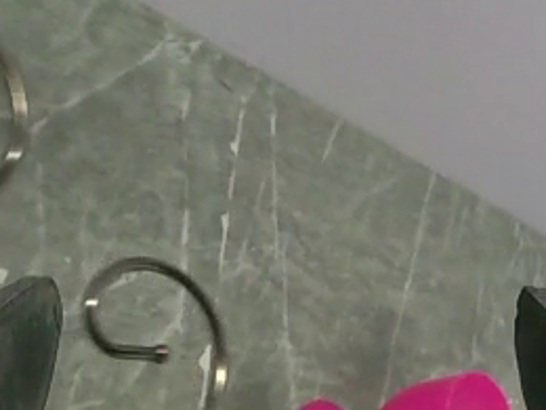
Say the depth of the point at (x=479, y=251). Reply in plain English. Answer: I'd estimate 94.3 cm.
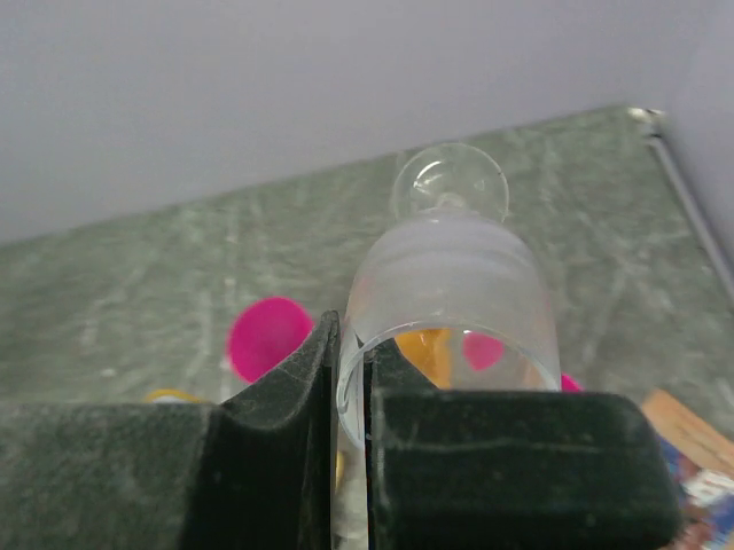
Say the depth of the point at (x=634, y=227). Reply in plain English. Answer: I'd estimate 55.5 cm.
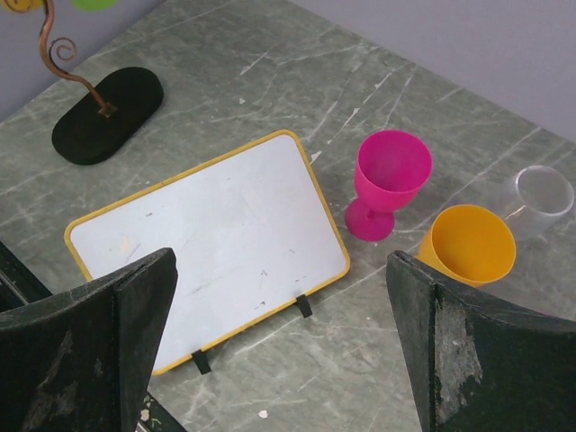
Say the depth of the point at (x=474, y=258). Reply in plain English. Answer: I'd estimate 40.4 cm.
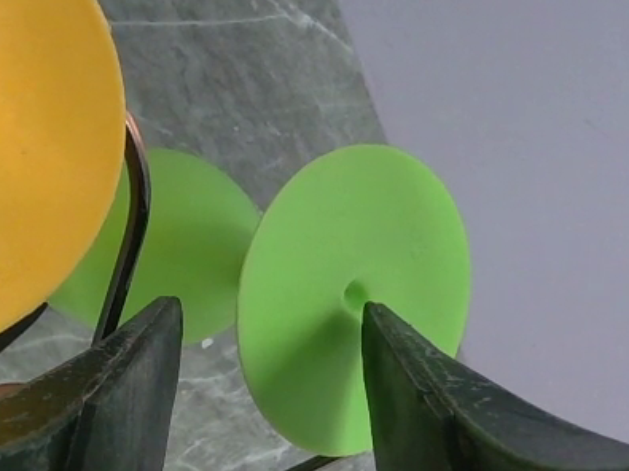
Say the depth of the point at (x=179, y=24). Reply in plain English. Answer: I'd estimate 47.5 cm.
